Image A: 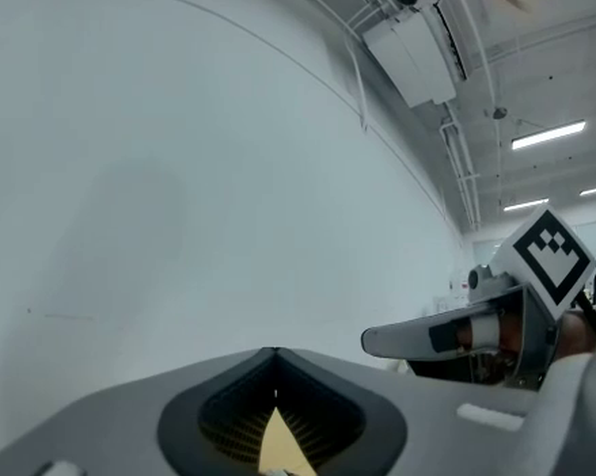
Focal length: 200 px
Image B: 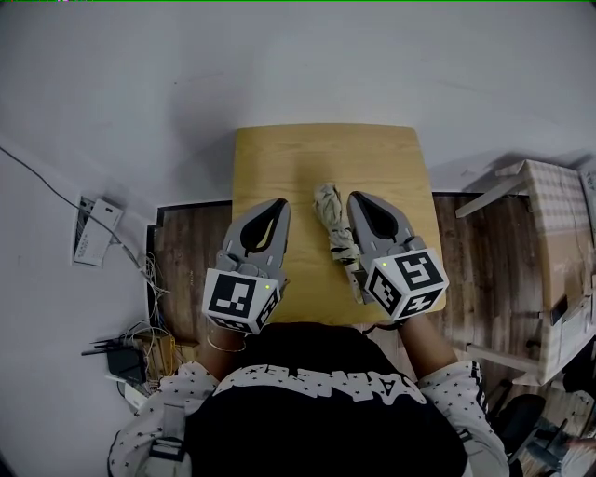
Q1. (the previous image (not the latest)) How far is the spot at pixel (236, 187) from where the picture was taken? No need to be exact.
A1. approximately 20 inches

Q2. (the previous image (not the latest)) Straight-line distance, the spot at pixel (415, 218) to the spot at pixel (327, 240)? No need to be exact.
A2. approximately 48 inches

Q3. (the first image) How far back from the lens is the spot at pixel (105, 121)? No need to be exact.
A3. approximately 12 inches

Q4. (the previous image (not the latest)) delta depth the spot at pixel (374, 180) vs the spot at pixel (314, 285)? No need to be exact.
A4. approximately 18 inches

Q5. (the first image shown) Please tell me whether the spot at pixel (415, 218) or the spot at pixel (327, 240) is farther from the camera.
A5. the spot at pixel (415, 218)

